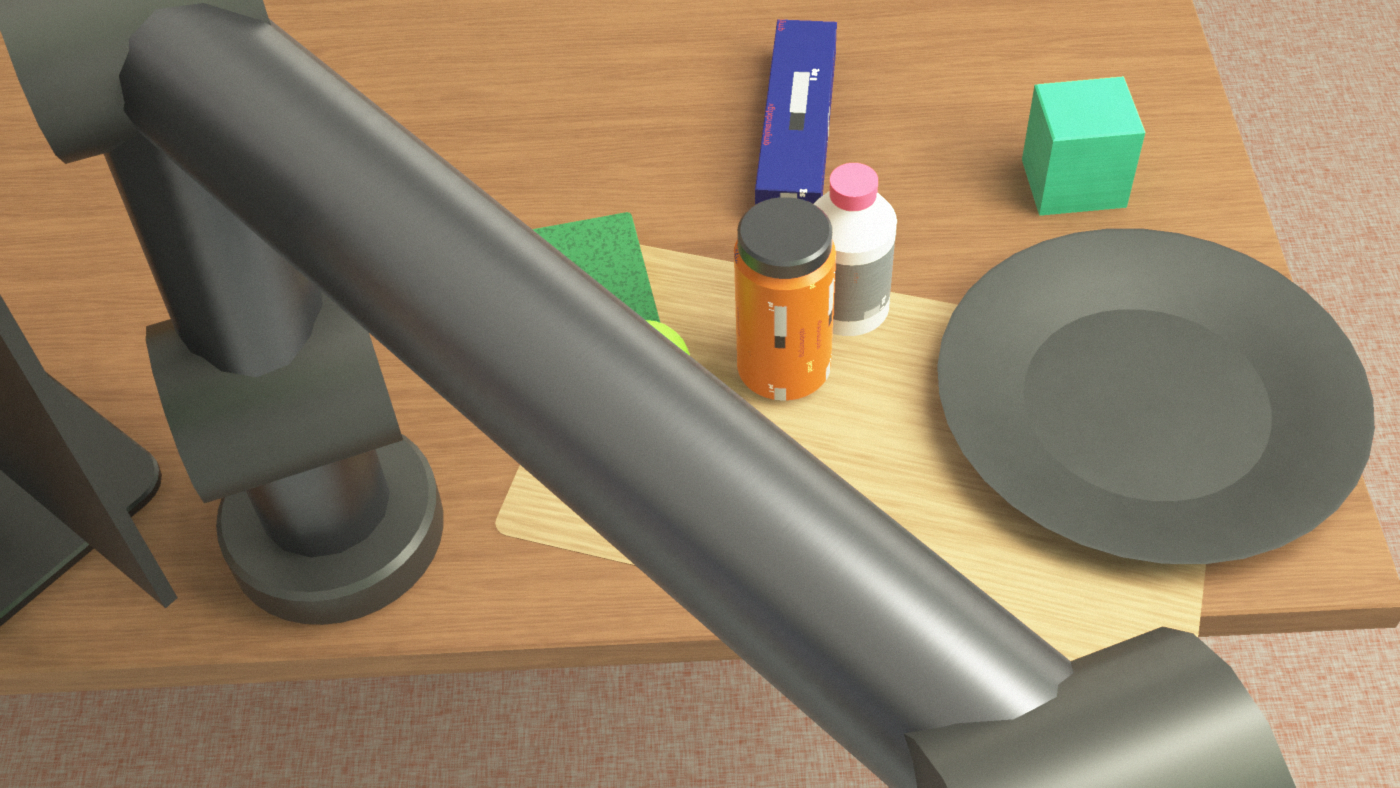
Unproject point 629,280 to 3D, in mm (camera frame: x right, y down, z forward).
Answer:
(-48, -77, 1061)

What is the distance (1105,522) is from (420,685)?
1.092 meters

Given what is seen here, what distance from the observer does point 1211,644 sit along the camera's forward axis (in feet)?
6.000

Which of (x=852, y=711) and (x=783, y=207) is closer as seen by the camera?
(x=852, y=711)

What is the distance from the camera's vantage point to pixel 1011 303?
1049mm

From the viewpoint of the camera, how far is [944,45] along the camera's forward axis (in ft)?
4.054

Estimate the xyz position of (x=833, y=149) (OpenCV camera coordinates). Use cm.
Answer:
(9.9, -18.2, 116.8)

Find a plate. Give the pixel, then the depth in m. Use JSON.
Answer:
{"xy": [1156, 396], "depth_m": 1.010}

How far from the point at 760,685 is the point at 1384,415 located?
89.1 centimetres

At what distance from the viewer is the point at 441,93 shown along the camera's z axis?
1.223m

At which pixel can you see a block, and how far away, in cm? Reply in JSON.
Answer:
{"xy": [1082, 145], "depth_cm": 106.6}

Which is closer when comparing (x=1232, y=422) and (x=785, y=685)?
(x=785, y=685)

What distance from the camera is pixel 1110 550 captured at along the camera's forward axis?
918 mm

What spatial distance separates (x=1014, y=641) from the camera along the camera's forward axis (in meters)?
0.558

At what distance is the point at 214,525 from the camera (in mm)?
982

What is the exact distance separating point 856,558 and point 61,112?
40.5 cm

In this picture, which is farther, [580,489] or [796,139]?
[796,139]

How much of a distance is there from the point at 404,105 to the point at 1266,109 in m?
1.605

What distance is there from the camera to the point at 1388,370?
2065 millimetres
